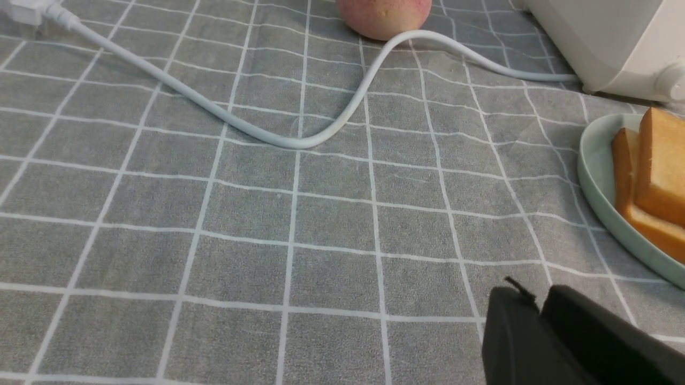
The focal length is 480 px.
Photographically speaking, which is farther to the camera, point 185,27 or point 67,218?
point 185,27

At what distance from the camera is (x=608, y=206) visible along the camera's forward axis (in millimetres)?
294

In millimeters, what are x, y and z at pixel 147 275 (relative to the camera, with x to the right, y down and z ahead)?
(-84, 33, 206)

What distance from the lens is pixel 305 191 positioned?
10.44 inches

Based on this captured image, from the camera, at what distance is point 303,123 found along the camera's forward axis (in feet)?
1.010

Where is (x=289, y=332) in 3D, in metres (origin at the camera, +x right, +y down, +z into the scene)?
(-0.024, 0.056, 0.202)

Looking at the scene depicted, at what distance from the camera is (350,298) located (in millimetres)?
223

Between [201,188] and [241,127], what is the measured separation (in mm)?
54

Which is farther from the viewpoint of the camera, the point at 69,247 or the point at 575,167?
the point at 575,167

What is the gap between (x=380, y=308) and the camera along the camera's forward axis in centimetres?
22.3

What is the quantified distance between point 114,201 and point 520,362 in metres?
0.204

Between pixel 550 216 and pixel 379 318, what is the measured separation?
0.145 meters

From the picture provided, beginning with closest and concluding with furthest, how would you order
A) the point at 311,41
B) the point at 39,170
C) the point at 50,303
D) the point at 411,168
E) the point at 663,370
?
the point at 663,370
the point at 50,303
the point at 39,170
the point at 411,168
the point at 311,41

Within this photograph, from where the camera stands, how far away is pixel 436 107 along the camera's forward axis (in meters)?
0.362

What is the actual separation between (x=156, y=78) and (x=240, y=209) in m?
0.117

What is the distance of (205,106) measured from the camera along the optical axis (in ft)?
0.958

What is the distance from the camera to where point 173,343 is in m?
0.189
